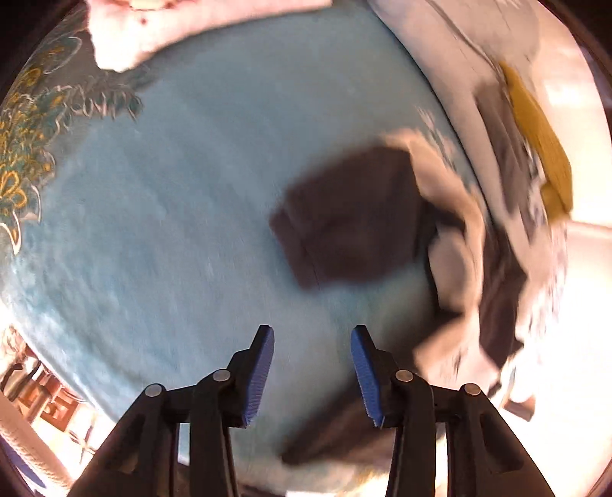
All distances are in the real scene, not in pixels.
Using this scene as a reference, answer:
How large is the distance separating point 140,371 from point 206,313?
102 mm

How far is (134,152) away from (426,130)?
346 millimetres

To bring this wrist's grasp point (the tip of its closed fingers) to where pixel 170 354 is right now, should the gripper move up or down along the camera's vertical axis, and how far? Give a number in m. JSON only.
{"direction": "down", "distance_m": 0.053}

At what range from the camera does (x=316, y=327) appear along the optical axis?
8.90 inches

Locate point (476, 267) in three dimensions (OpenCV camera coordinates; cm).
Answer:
(19.3, 0.2, 22.3)

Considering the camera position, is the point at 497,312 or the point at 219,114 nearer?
the point at 219,114

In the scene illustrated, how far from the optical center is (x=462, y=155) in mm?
288

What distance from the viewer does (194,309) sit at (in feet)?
0.653

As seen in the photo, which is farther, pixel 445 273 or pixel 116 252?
pixel 445 273

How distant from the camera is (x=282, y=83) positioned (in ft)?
0.599

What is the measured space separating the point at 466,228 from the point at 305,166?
188 mm

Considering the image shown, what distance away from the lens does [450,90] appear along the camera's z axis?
22.3cm

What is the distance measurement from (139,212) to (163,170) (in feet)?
0.144

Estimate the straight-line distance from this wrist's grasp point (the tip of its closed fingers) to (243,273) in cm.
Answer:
10.1

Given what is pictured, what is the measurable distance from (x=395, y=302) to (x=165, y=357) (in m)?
0.257

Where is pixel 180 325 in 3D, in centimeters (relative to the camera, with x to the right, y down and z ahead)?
(-12.2, 5.6, 19.6)

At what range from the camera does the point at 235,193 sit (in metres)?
0.198

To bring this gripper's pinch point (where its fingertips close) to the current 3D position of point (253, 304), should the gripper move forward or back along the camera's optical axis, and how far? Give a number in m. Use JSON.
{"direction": "forward", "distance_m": 0.080}

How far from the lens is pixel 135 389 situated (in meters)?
0.171

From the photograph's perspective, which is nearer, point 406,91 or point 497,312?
point 406,91

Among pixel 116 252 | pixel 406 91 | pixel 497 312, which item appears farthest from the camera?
pixel 497 312

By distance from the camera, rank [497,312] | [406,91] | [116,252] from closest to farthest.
[116,252], [406,91], [497,312]

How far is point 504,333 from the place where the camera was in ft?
1.145

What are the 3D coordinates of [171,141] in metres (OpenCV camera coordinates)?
(-0.127, -0.115, 0.168)

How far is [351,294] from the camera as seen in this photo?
23.6cm

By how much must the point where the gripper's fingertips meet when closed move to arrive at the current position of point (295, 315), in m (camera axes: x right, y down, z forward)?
(-0.013, 0.012, 0.088)

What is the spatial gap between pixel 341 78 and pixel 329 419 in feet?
1.284
